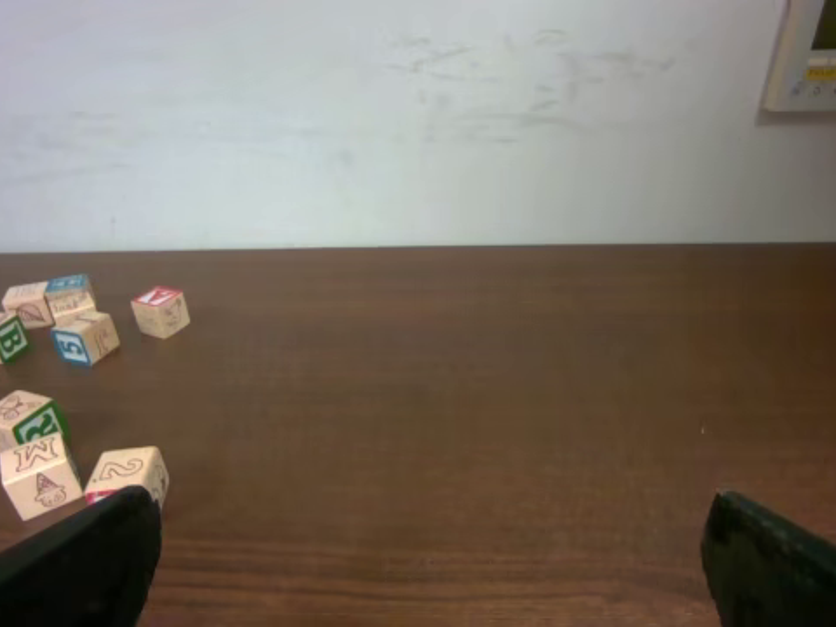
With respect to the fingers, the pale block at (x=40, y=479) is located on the left.
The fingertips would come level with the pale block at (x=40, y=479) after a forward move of 16.6 cm.
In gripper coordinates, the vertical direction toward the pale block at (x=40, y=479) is down.
